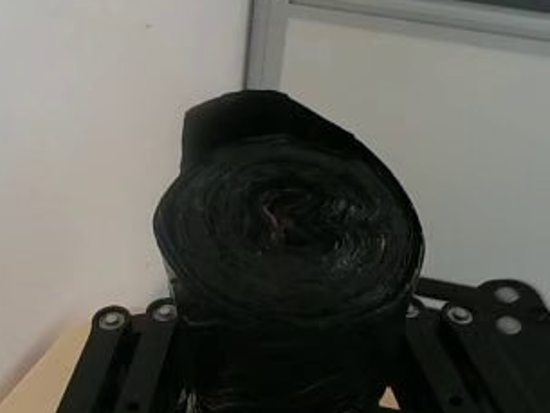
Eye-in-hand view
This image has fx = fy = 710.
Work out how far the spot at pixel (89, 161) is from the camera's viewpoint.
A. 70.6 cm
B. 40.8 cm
B. 40.8 cm
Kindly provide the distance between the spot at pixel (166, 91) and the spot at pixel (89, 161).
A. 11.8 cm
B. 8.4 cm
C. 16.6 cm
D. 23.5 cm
A. 11.8 cm
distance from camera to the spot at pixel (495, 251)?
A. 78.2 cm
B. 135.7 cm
A. 78.2 cm
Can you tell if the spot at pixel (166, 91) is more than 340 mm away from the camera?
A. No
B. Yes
B. Yes
